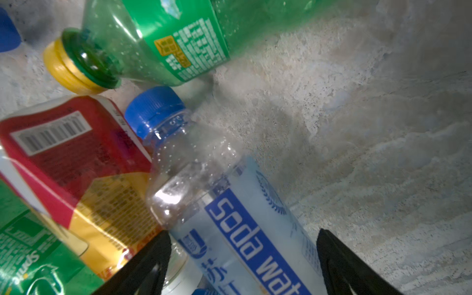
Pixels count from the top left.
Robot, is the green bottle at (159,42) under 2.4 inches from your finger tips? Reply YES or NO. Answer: NO
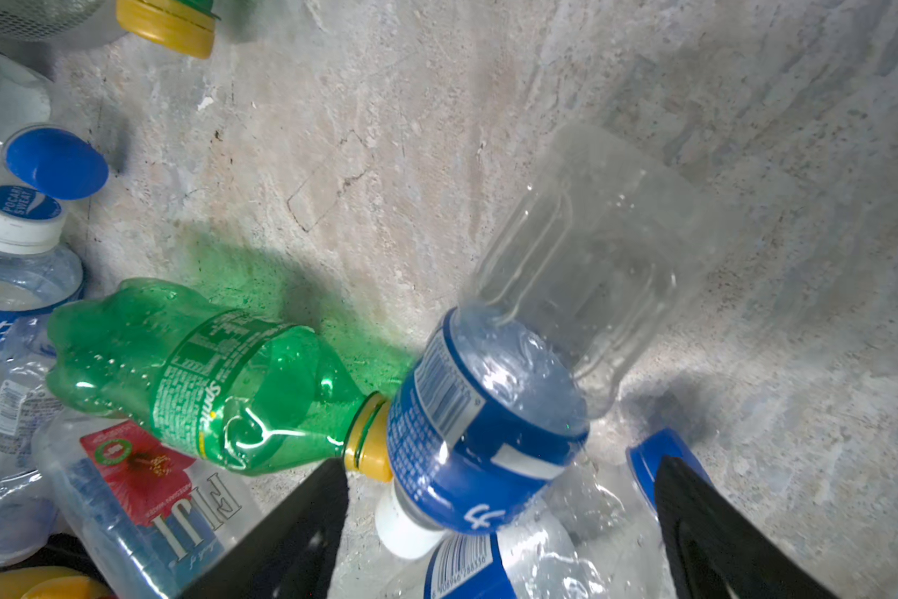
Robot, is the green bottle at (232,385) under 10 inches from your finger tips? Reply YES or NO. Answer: YES
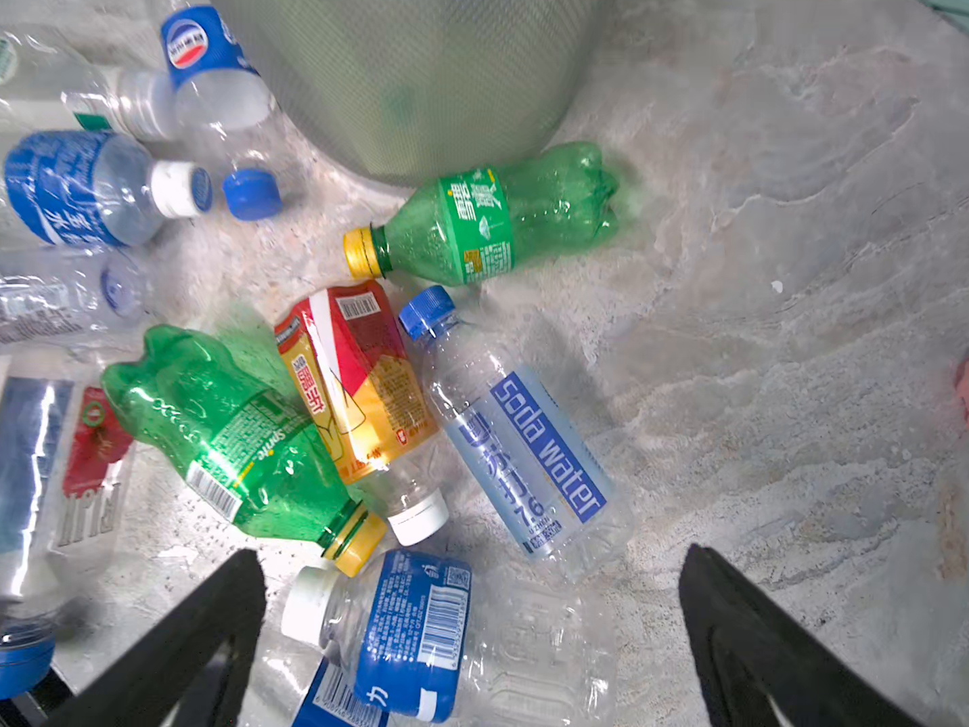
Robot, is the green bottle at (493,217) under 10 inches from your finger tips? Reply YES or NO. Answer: YES
